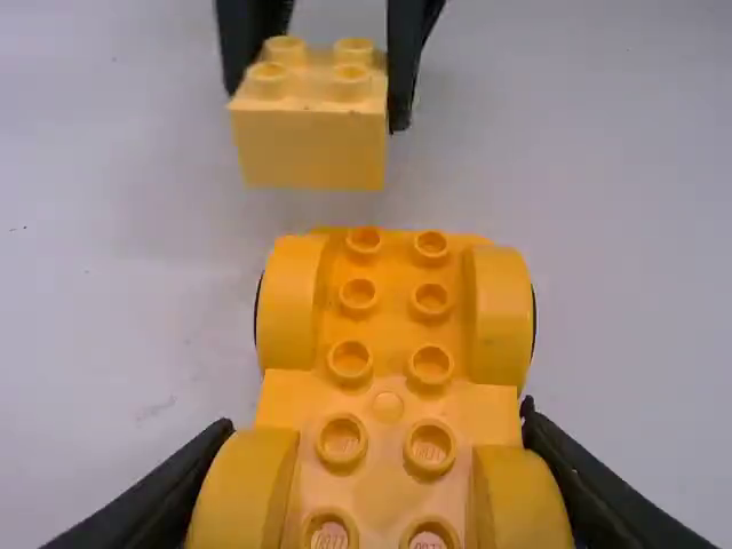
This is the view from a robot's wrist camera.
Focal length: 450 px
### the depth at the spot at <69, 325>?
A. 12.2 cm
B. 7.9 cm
A.

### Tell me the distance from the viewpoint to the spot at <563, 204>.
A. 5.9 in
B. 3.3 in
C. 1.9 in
A.

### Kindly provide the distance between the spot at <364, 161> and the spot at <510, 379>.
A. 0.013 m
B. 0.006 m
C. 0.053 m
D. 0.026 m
C.

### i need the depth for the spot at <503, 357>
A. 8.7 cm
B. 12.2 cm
A.

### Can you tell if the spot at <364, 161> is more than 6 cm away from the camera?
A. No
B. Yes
B.

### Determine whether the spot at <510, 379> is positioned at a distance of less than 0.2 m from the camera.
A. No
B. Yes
B.

